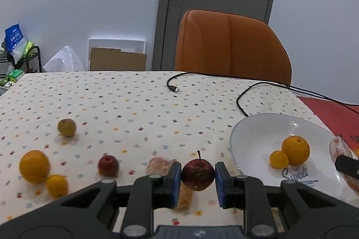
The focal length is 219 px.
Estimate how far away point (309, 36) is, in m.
1.165
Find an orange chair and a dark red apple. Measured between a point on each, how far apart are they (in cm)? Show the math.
Orange chair: pixel (231, 45), depth ≈ 70.8 cm
Dark red apple: pixel (197, 174), depth ≈ 13.5 cm
Gap across the image ≈ 29.5 cm
Depth gap = 70.8 - 13.5 = 57.3 cm
Total distance = √(gap across the image² + depth gap²) = √(29.5² + 57.3²) = 64.4 cm
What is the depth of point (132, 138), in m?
0.295
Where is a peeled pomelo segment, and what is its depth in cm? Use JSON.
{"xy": [159, 166], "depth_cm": 23.3}
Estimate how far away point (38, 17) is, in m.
1.279
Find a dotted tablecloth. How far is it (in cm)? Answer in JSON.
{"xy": [131, 107], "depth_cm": 36.2}
